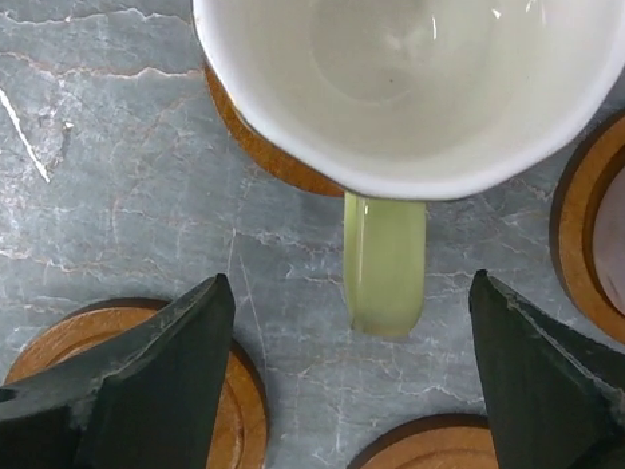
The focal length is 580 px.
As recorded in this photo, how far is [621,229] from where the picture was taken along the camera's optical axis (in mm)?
199

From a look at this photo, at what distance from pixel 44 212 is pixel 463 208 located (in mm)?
168

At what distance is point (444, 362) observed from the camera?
0.810ft

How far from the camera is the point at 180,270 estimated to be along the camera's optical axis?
0.791 feet

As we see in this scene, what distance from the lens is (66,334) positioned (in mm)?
237

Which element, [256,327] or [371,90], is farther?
[256,327]

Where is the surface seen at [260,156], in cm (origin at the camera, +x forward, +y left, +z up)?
(21.7, 1.9, 2.9)

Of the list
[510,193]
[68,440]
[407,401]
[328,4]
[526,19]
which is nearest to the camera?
[68,440]

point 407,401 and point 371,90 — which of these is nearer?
point 371,90

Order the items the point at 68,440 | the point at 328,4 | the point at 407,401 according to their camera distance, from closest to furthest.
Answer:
the point at 68,440 < the point at 328,4 < the point at 407,401

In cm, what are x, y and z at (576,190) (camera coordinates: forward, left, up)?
(22.1, -10.4, 1.7)

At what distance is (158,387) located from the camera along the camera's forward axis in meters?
0.10

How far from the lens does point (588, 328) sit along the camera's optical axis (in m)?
0.24

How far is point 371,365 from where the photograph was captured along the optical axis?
248 millimetres

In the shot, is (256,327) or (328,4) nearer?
(328,4)

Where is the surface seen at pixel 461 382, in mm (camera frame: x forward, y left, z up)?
(249, -65, -64)

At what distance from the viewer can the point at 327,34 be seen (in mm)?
206

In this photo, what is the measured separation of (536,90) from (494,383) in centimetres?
6.4

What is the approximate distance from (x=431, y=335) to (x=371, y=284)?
129 millimetres

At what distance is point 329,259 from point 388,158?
0.413 feet

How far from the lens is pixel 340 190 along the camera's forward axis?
221 mm

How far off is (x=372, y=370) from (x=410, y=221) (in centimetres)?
14.0

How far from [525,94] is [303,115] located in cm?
5.1
